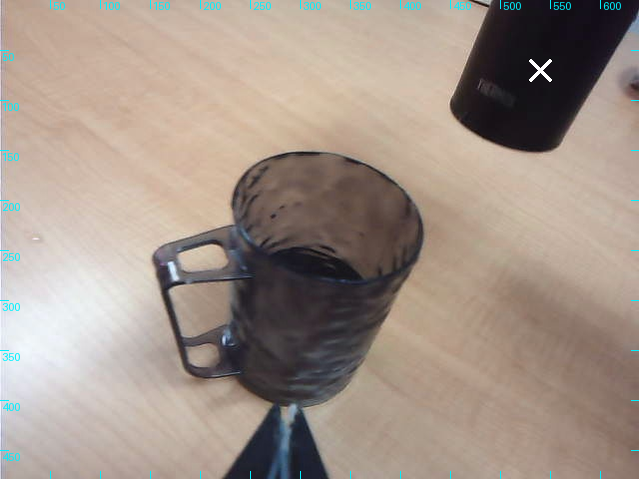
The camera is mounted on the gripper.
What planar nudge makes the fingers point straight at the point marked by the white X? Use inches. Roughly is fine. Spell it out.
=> four inches to the right, then two inches up
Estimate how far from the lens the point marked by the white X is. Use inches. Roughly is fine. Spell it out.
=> eight inches
